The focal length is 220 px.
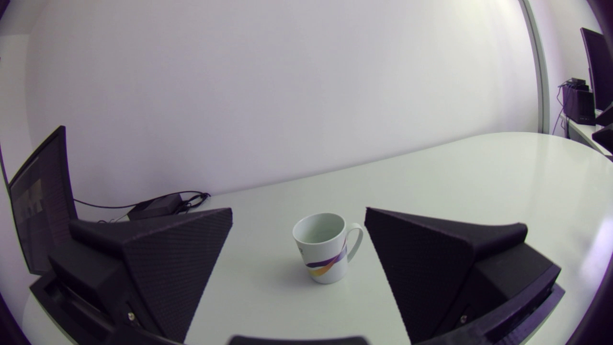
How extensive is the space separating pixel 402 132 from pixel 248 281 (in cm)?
69.9

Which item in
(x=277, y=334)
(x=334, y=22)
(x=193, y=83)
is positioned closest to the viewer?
(x=277, y=334)

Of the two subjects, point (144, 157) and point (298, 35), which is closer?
point (298, 35)

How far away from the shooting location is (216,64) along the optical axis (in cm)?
68.2

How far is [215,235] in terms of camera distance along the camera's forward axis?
0.085m

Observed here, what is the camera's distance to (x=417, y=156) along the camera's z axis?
2.279 feet

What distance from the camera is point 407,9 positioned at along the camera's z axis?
601mm

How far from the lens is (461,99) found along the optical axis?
694 mm

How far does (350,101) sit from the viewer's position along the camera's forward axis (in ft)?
2.348

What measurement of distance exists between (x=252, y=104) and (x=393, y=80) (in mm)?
509

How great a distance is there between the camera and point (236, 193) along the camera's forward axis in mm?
792

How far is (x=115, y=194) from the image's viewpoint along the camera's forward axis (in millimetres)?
849

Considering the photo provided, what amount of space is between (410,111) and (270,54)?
0.541 m

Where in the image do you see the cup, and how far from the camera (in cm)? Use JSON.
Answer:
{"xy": [323, 248], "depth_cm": 28.1}

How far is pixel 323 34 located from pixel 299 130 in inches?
13.55

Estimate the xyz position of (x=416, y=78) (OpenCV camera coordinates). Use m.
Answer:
(0.443, -0.291, 0.681)

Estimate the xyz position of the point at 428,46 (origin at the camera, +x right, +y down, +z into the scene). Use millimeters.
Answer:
(501, -420, 642)

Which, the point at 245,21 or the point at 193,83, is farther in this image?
the point at 193,83
